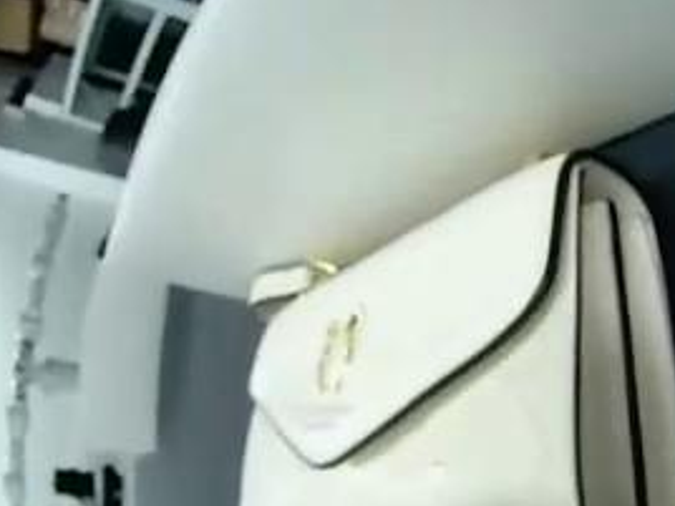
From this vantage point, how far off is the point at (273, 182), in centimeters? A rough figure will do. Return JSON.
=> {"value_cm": 26}
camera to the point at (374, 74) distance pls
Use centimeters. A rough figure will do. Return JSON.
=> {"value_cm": 18}
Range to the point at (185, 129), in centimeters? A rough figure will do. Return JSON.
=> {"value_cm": 22}
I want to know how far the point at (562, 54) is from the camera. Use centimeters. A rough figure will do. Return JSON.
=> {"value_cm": 16}
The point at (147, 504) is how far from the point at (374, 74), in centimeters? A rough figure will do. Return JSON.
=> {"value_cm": 92}
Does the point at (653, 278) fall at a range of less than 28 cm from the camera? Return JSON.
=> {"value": true}
